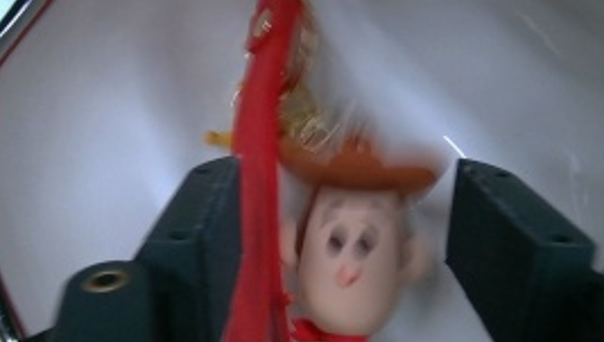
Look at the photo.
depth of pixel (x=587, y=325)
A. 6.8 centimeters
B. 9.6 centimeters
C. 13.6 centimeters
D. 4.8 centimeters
A.
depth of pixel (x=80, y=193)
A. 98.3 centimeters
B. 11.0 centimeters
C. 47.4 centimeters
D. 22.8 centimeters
B.
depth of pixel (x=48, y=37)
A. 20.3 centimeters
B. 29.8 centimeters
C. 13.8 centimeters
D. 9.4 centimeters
D.
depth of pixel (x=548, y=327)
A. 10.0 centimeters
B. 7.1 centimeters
B.
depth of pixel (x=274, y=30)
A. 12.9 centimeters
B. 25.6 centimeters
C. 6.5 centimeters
A.
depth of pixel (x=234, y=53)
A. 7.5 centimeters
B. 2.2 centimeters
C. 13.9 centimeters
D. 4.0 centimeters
C.
